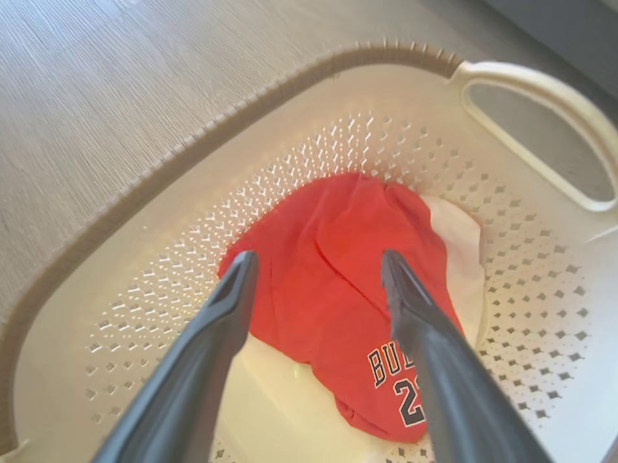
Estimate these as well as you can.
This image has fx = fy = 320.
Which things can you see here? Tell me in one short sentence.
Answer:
I can see a laundry basket with a piece of clothing in it, a floor and two gripper fingers.
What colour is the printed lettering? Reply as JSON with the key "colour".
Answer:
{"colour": "black"}
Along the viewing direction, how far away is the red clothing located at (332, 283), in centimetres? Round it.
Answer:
Approximately 24 centimetres
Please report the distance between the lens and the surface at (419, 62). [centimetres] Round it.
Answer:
Approximately 16 centimetres
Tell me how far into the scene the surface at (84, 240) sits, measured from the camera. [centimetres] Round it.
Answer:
Approximately 15 centimetres
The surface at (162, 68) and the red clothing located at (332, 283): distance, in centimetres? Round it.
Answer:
Approximately 32 centimetres
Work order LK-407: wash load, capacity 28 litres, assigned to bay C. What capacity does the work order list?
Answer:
28 litres
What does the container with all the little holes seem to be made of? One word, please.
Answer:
Plastic
